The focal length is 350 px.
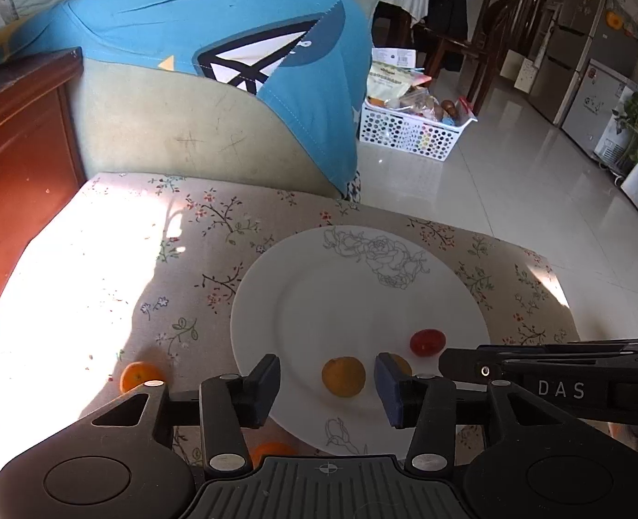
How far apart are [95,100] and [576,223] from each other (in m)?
1.59

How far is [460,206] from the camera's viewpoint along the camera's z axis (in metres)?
1.04

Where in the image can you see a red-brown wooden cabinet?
[6, 167]

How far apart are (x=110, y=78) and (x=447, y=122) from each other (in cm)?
110.5

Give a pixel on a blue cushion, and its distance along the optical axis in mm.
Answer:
[237,52], 257 mm

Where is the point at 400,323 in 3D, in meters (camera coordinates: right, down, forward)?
(0.065, 0.051, 0.268)

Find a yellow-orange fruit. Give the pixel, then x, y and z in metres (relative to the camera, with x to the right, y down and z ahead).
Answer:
[344,376], at (0.016, 0.075, 0.213)

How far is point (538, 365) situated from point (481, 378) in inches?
1.94

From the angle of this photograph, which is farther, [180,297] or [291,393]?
[180,297]

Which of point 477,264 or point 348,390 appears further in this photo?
point 477,264

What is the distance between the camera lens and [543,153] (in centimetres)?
164.9

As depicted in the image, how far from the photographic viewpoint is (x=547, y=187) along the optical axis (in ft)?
4.34

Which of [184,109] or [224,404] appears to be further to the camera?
[184,109]

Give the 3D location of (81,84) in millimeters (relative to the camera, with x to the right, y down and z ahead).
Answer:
(-257, -193, 272)

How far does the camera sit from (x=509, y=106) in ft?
7.30

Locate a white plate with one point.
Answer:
(352, 283)

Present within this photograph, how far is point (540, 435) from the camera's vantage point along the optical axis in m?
0.06

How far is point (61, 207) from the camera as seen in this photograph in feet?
1.01

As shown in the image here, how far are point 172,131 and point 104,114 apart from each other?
8.8cm

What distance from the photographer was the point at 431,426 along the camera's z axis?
0.07 metres

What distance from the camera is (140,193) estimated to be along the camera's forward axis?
0.33 m
